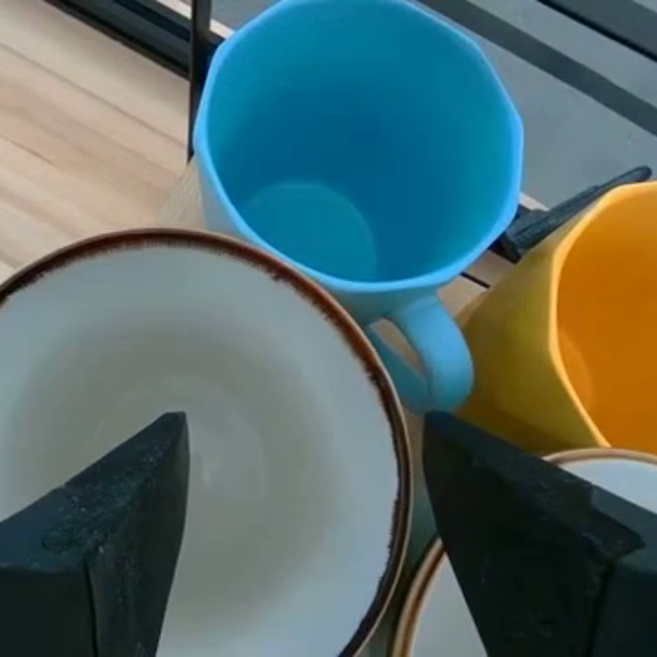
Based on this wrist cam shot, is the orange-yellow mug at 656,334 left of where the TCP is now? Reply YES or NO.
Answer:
NO
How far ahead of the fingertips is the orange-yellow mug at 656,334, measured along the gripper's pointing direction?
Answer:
8.9 centimeters
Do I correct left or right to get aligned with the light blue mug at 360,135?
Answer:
right
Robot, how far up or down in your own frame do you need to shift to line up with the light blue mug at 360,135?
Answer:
up 4.8 centimeters
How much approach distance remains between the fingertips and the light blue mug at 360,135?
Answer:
12.3 centimeters
